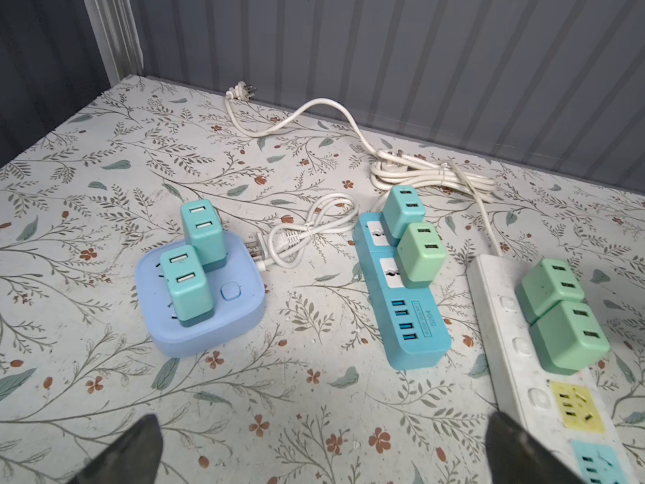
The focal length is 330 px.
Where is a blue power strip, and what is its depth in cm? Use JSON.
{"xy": [414, 333], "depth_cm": 28.1}
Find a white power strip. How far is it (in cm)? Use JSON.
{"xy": [530, 401], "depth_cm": 25.7}
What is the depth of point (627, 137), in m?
0.525
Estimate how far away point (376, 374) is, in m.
0.285
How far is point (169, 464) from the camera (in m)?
0.224
